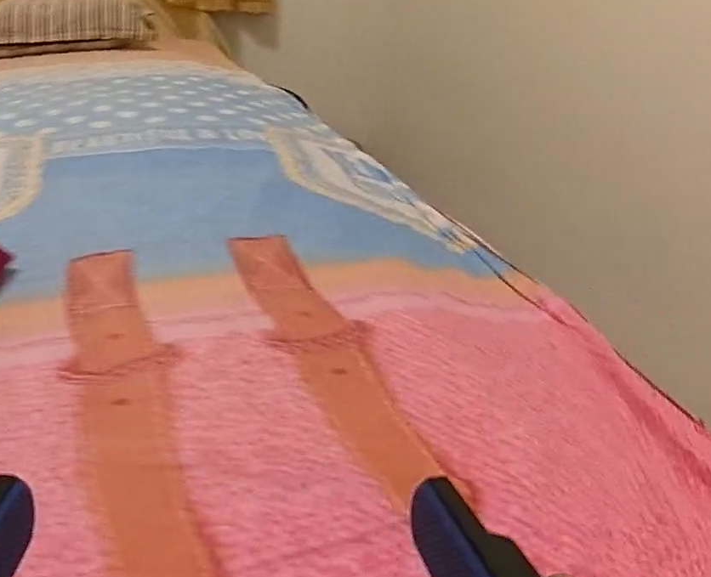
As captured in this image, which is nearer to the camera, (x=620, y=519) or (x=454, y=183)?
(x=620, y=519)

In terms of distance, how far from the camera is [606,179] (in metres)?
1.08

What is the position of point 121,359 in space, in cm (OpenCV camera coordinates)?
(-12.6, 3.8, 26.0)

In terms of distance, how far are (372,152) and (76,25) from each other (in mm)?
1240

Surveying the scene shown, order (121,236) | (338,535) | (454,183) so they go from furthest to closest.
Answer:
(454,183) → (121,236) → (338,535)

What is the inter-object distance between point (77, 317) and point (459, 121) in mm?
1473

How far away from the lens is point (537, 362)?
36.1 cm

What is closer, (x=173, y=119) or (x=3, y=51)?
(x=173, y=119)

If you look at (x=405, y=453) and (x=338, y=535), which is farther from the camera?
(x=405, y=453)

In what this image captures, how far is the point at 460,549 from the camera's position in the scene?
0.285 feet

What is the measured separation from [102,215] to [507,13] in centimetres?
129.2

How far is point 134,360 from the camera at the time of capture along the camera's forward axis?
0.26 m

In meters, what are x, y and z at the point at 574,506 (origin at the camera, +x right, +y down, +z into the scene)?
(0.124, 0.109, 0.245)

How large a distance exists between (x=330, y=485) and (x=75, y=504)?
0.366 ft

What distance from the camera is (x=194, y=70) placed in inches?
40.70

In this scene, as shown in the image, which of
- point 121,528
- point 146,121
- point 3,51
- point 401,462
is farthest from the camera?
point 3,51

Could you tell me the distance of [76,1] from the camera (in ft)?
3.77

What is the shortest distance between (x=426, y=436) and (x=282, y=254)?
19.2cm

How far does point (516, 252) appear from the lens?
55.28 inches

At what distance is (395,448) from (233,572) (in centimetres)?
10.4

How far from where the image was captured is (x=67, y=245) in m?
0.35

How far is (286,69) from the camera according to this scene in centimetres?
184.6

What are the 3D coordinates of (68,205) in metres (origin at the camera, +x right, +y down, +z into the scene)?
(-0.246, -0.079, 0.403)
